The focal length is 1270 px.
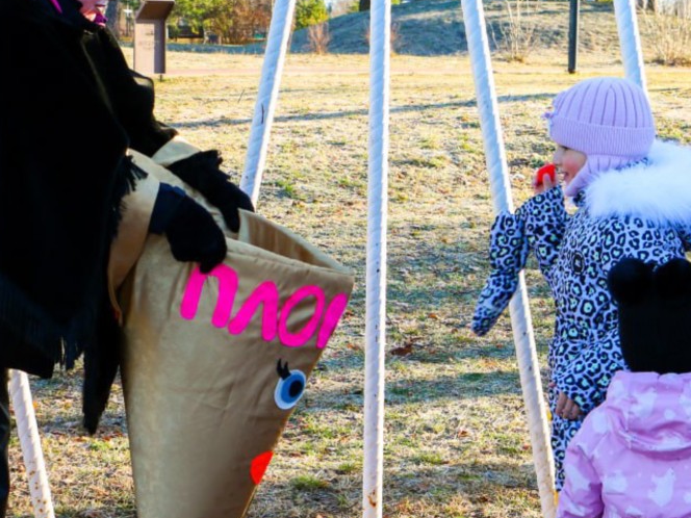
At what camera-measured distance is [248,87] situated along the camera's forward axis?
1187 centimetres

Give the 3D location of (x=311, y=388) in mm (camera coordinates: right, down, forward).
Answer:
(-141, 541, 5329)

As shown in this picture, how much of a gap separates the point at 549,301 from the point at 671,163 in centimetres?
373

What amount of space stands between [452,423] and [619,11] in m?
2.18

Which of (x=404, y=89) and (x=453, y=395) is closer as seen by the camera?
(x=453, y=395)

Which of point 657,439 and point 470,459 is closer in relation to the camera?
point 657,439

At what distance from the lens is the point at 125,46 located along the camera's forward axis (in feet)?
63.2

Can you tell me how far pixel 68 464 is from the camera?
14.4 ft

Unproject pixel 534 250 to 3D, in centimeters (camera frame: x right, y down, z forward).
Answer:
(43, -2, 286)

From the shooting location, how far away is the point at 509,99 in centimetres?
1048

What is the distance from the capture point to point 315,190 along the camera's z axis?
25.6 feet

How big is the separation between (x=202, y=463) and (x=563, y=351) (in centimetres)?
81

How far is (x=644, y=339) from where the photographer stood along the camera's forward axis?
228 cm

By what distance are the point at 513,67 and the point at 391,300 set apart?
842cm

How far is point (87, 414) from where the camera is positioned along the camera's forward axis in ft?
8.84

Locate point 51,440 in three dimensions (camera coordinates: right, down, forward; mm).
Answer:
(-1072, 662, 4680)

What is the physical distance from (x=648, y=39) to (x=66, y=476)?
13.3m

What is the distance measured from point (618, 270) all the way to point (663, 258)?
37cm

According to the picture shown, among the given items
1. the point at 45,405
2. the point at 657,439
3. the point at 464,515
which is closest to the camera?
the point at 657,439

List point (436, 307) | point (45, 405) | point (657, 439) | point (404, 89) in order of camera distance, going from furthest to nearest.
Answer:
point (404, 89), point (436, 307), point (45, 405), point (657, 439)

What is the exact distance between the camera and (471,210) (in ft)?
25.2

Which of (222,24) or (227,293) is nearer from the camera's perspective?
(227,293)

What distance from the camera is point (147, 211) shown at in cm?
256
